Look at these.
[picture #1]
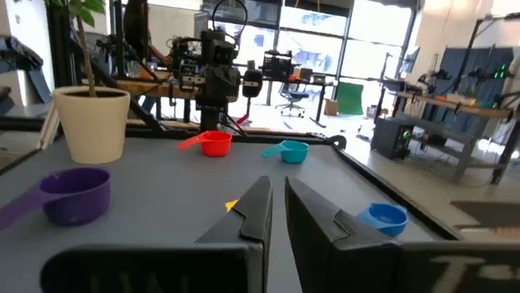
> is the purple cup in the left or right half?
left
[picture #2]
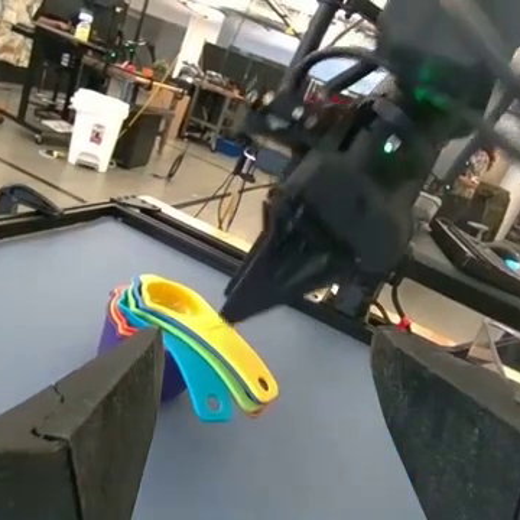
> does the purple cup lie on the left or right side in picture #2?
left
